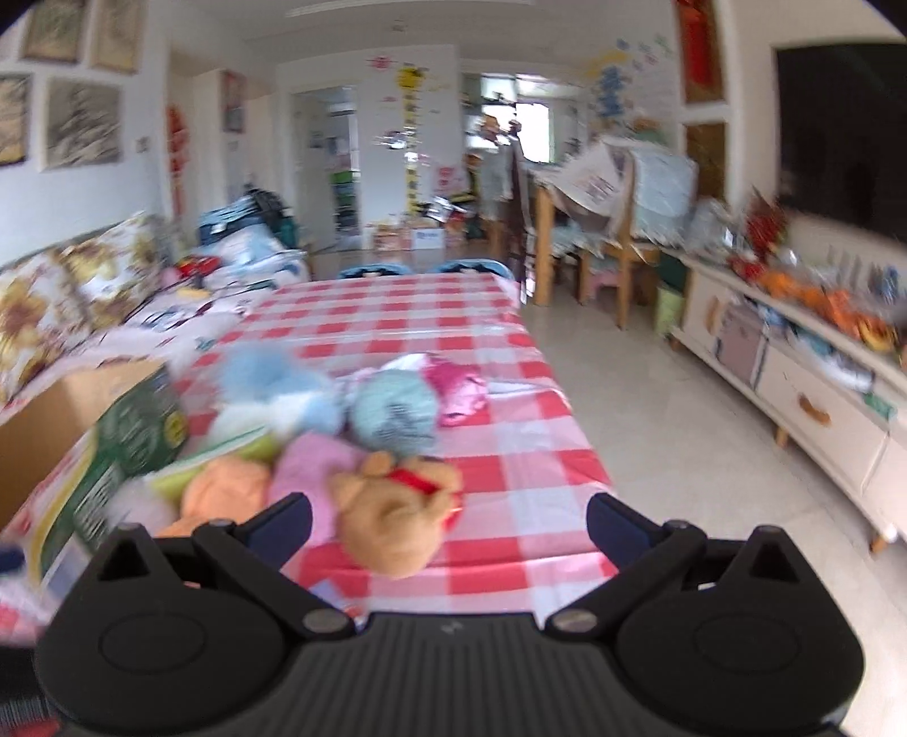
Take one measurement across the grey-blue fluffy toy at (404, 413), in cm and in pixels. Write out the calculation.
Actual span ≈ 8.1 cm
Endpoints: (351, 407), (437, 418)
Apparent span = √((437 − 351)² + (418 − 407)²) = 87 px
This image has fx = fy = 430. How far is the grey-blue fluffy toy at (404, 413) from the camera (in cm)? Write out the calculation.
Distance from the camera = focal length × actual span / apparent span = 430 × 8.1 / 87 = 40.0 cm
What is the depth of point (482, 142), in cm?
431.0
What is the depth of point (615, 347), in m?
1.738
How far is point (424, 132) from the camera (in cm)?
362.8
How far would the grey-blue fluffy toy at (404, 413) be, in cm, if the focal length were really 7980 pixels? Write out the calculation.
Distance from the camera = focal length × actual span / apparent span = 7980 × 8.1 / 87 = 743.0 cm
